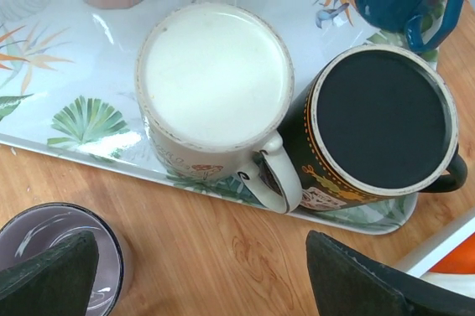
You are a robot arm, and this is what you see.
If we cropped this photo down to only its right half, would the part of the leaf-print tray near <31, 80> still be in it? no
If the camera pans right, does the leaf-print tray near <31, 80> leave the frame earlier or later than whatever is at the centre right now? earlier
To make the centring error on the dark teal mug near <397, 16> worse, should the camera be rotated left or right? left
